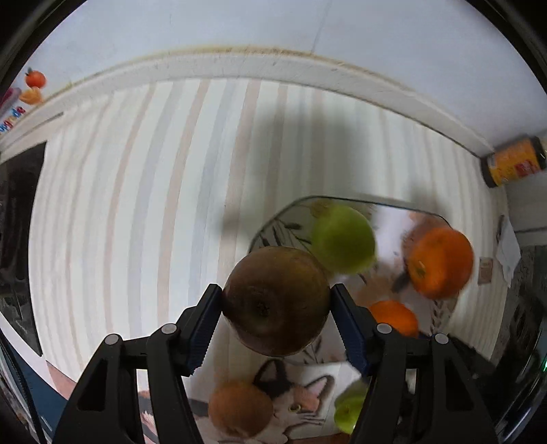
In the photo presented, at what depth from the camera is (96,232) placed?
179mm

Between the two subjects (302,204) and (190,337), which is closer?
(190,337)

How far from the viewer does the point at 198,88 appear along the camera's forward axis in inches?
8.04

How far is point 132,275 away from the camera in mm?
181

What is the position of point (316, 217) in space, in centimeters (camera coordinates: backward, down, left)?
(-18.6, -1.3, -3.7)

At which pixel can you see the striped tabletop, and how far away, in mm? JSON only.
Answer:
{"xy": [136, 205], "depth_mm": 187}

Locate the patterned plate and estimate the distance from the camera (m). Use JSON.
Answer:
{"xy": [386, 222], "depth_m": 0.196}

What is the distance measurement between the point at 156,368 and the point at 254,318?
0.175ft

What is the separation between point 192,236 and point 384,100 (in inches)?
11.63

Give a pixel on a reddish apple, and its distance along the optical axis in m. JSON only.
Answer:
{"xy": [239, 410], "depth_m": 0.133}

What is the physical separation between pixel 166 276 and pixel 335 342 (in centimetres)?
18.1

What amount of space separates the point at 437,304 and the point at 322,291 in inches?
8.64

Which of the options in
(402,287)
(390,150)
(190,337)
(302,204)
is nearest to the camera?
(190,337)

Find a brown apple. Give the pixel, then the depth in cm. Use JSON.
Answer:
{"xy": [276, 301], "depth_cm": 9.2}

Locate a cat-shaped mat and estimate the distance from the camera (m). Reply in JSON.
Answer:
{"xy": [300, 402], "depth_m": 0.186}

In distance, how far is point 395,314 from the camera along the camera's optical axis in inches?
5.04

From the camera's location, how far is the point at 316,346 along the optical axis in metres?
0.178

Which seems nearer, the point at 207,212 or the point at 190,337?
the point at 190,337

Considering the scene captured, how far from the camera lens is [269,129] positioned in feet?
0.684

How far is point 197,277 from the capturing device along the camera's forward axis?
0.189 metres

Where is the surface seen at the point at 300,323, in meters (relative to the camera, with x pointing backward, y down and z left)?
(-0.092, 0.043, -0.012)

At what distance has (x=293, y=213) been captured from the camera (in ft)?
0.586
